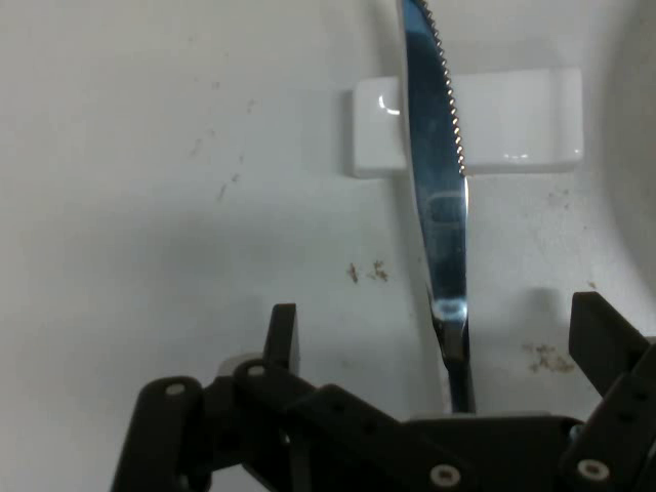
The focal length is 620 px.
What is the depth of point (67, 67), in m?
0.236
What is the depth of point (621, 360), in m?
0.149
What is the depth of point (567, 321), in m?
0.208
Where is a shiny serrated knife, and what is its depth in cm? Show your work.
Location: (436, 185)
Opposite edges: (415, 208), (467, 202)
Span in pixels = √((467 - 415)² + (208 - 202)²) = 52 px
Physical span ≈ 1.7 cm
Distance = focal length · physical span / span in pixels = 620 · 1.7 / 52 = 20.3 cm
